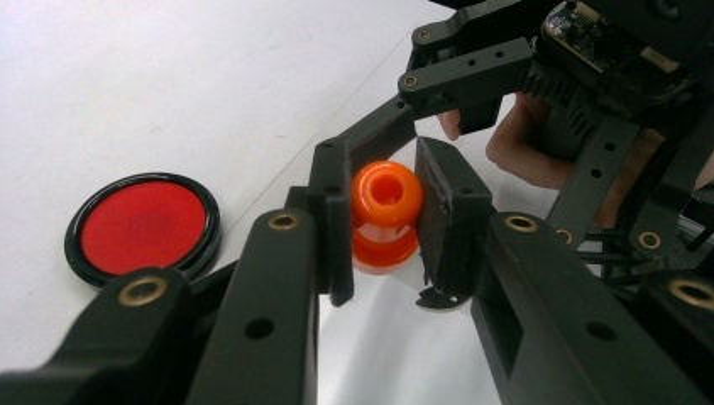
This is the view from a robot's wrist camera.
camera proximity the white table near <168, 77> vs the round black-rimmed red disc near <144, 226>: The round black-rimmed red disc
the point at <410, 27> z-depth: 37.5 cm
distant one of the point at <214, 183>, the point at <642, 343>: The point at <214, 183>
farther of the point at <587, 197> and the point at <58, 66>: The point at <58, 66>
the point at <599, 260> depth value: 11.5 cm
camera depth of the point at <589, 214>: 11.1 cm
